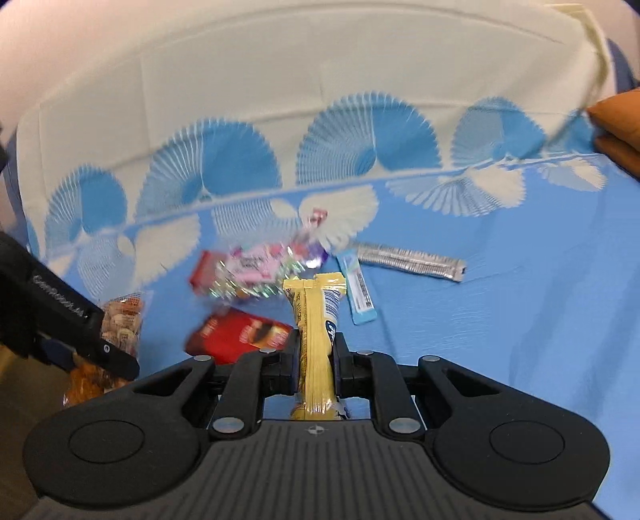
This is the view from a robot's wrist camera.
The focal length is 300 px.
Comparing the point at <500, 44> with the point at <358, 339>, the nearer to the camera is the point at <358, 339>.
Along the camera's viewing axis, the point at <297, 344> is 0.119 meters out.
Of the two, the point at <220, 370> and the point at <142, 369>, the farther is the point at <142, 369>.
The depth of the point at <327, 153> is 0.483 meters.
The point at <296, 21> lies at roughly 0.397 meters from the camera.
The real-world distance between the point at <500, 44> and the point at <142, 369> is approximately 0.853 meters.
